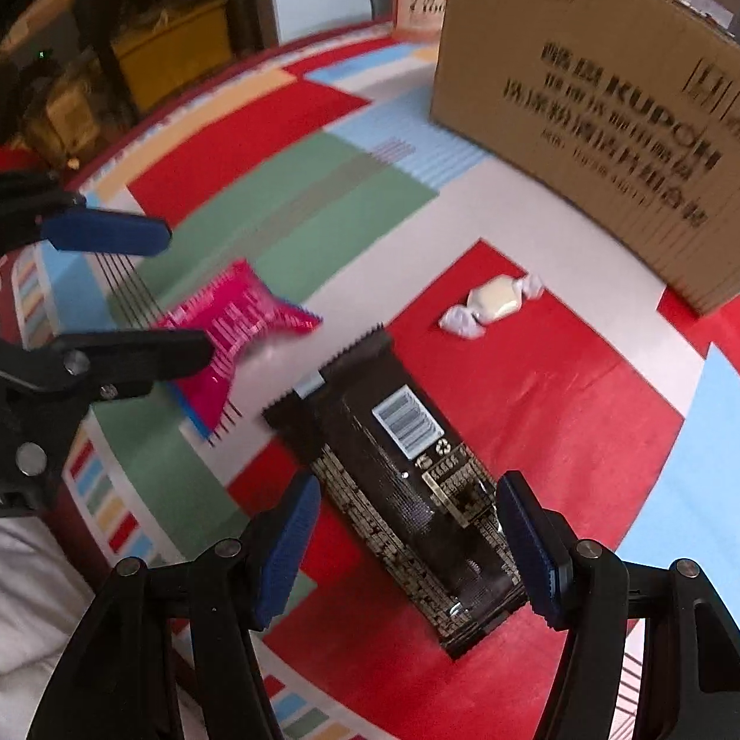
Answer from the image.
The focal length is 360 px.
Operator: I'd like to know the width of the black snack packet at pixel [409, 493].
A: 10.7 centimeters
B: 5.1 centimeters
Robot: B
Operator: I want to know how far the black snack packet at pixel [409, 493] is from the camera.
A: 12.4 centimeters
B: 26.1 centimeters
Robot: A
